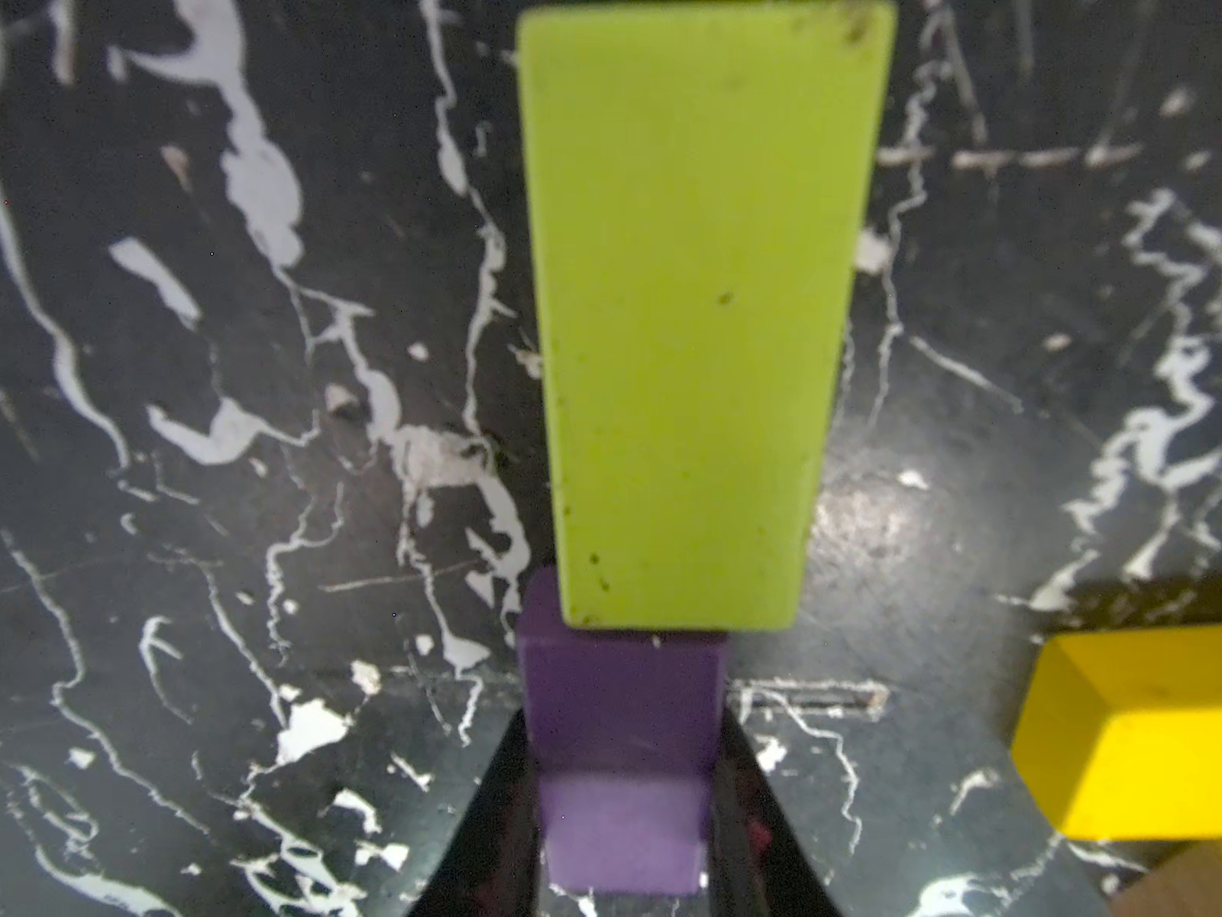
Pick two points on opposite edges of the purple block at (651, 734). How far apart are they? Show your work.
Real size ≈ 3.0 cm
Endpoints: (526, 727), (721, 738)
Size in the image = sqrt((721 - 526)^2 + (738 - 727)^2) = 195 px
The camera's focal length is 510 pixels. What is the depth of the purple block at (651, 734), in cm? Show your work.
Depth = focal length * real size / size in the image = 510 * 3.0 / 195 = 7.8 cm
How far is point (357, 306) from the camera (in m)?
0.07
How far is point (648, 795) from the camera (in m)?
0.08
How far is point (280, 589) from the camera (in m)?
0.09
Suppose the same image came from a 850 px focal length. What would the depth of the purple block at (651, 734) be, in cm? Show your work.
Depth = focal length * real size / size in the image = 850 * 3.0 / 195 = 13.1 cm
